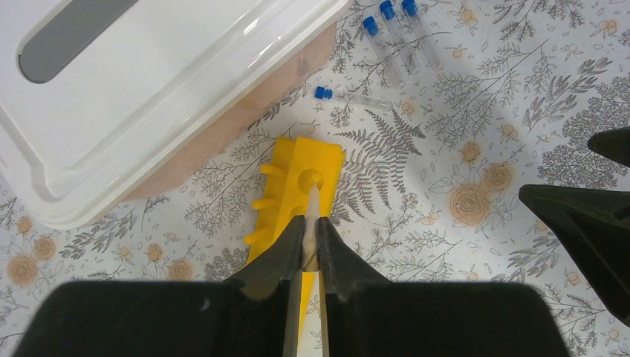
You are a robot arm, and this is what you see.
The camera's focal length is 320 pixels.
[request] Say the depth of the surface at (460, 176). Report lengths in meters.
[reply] about 0.34 meters
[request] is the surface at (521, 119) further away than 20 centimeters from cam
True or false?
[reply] true
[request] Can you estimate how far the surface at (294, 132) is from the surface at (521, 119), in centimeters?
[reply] about 24 centimeters
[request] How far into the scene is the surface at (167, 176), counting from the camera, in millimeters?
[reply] about 300 millimeters
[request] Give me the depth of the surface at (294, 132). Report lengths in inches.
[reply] about 14 inches
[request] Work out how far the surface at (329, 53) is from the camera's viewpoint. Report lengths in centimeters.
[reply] about 32 centimeters
